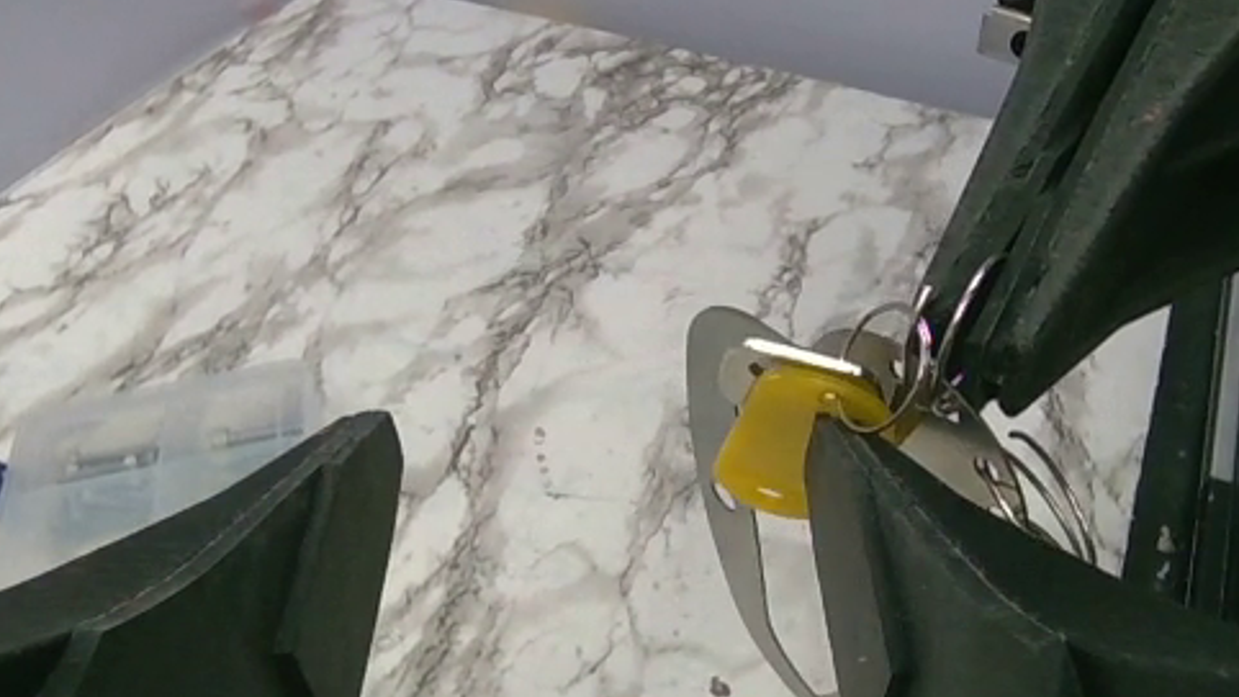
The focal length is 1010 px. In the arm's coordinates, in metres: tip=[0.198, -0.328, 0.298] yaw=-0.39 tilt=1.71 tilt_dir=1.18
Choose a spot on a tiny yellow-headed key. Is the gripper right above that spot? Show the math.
Tiny yellow-headed key: at (759, 459)
Where the gripper would land: below the picture
Error right in the picture: about 0.024 m
Error up in the picture: about 0.002 m
Picture right, in the arm's axes = (cos(yaw), sin(yaw)) = (cos(-0.39), sin(-0.39)) = (0.925, -0.380)
Picture up, in the arm's axes = (-sin(yaw), cos(yaw)) = (0.380, 0.925)
Move = error right * picture right + error up * picture up = 0.024 * (0.925, -0.380) + 0.002 * (0.380, 0.925) = (0.023, -0.007) m
Target = tip + move = (0.198, -0.328) + (0.023, -0.007) = (0.221, -0.335) m
Length of the move = sqrt(0.023^2 + (-0.007)^2) = 0.024 m
Lined up (within 0.02 m)? 0.024 >= 0.02, so no
